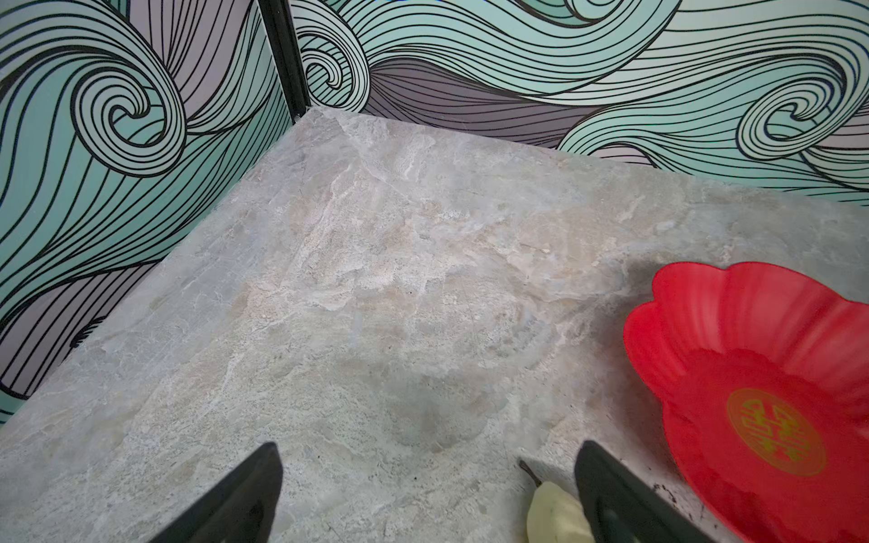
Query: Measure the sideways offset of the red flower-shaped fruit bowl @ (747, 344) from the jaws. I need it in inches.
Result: It's 11.3 in to the right.
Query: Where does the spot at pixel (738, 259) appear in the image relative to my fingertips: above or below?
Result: The spot at pixel (738, 259) appears above the fingertips in the image.
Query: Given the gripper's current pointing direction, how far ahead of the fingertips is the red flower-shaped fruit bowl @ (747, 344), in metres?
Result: 0.152 m more.
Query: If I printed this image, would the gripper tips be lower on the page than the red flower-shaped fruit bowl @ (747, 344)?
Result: Yes.
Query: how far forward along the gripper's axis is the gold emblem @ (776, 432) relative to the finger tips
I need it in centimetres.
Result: Still 10.0 cm.
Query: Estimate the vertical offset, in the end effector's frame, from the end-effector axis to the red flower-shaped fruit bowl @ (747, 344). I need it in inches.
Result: Shift 3.2 in down.
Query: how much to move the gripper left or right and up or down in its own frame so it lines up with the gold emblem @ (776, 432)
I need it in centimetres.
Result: Move the gripper 27.9 cm to the right and 12.2 cm down.
